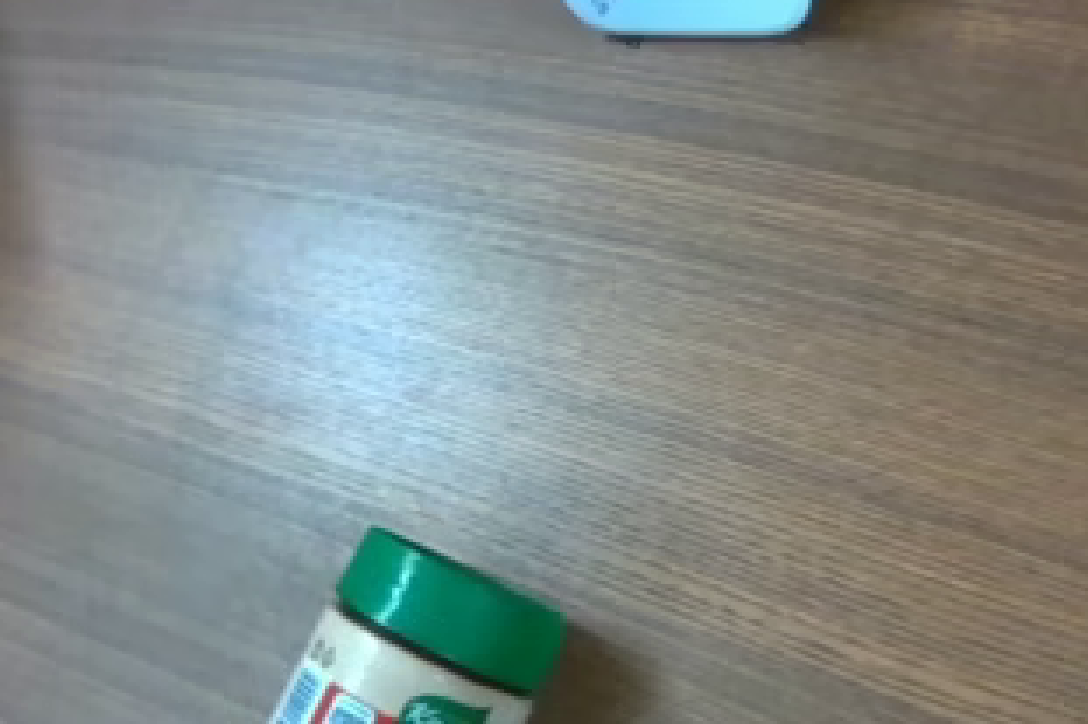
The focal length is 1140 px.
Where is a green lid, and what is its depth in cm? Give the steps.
Location: (411, 592)
Edges: (351, 561), (554, 663)
Apparent span = sqrt((554 - 351)^2 + (663 - 561)^2) = 227 px
Actual span: about 6.3 cm
Distance from the camera = focal length * actual span / apparent span = 1140 * 6.3 / 227 = 31.6 cm
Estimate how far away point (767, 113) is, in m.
0.39
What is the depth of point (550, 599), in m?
0.36
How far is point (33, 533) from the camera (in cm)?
43.6
